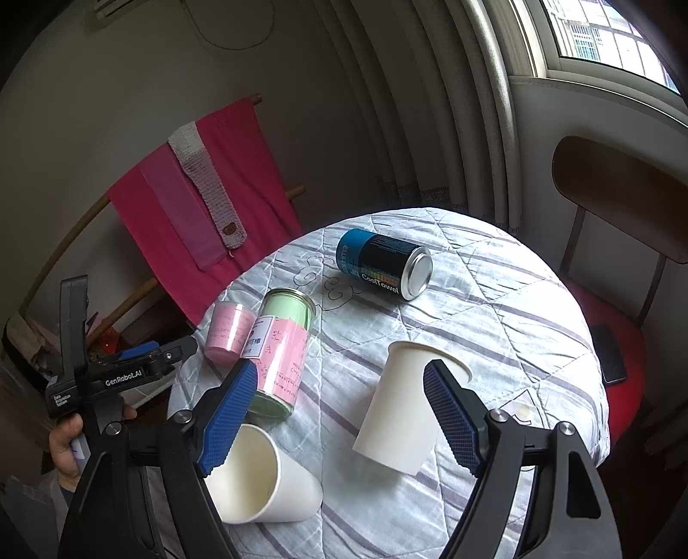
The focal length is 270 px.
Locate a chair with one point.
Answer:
[619,193]

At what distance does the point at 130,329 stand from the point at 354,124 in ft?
5.680

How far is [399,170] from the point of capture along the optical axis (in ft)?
3.453

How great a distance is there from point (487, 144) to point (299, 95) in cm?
96.3

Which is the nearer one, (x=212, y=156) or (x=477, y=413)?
(x=477, y=413)

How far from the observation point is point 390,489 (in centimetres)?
16.1

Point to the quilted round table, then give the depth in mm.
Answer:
(494,310), 246 mm

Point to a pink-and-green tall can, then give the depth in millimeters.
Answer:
(282,351), 242 millimeters

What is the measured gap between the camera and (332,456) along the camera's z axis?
198mm

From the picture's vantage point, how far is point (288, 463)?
0.143 m

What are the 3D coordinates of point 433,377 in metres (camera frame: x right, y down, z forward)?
(0.040, 0.035, 0.103)

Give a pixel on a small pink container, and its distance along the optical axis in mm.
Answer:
(227,329), 302 mm

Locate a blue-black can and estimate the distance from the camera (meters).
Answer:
(382, 263), 0.288 meters

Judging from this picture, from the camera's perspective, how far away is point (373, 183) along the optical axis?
1.392 meters

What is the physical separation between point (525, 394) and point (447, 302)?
0.441 ft

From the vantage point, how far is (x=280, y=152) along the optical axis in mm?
1173

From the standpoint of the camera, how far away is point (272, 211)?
1.047 metres

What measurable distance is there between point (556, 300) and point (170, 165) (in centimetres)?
118.6

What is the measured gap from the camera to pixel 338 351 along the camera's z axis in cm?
28.2

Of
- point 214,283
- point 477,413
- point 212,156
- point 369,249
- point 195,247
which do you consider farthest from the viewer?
point 214,283

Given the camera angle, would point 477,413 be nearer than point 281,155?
Yes

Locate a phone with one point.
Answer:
(610, 352)

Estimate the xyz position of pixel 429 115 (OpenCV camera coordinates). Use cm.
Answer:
(31.4, -62.3, 73.0)
